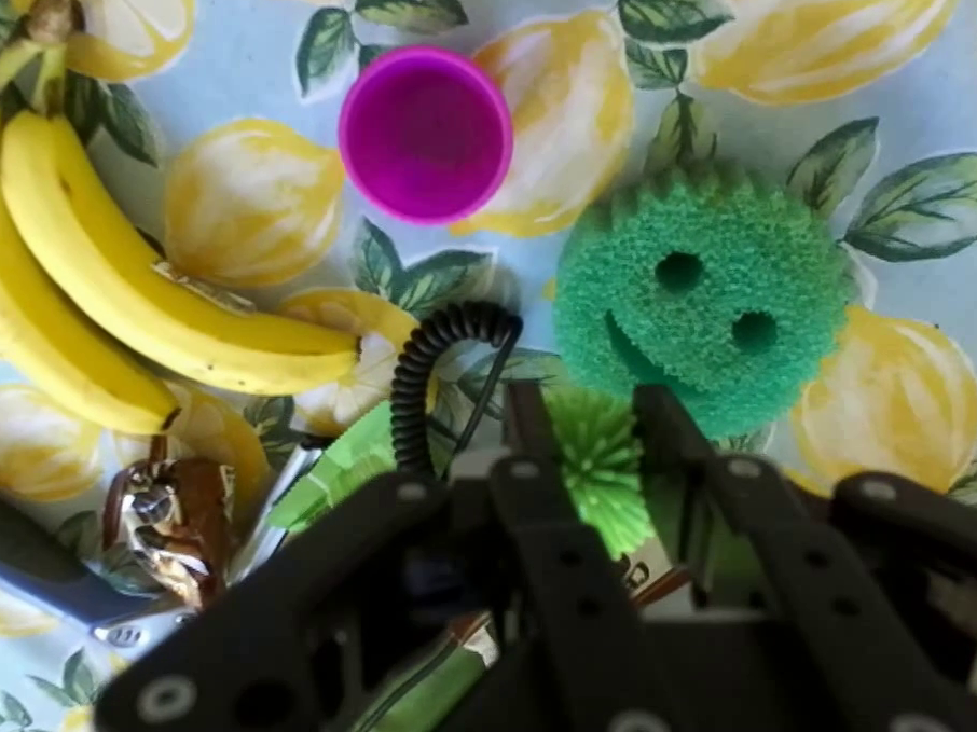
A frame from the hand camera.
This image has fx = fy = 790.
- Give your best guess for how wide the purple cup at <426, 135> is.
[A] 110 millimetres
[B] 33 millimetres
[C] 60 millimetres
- C
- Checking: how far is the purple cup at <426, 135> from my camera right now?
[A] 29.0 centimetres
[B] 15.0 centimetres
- A
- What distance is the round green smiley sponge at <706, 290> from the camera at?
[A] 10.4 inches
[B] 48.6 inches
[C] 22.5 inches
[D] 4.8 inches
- A
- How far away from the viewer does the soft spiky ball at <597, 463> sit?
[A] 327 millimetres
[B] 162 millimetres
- B
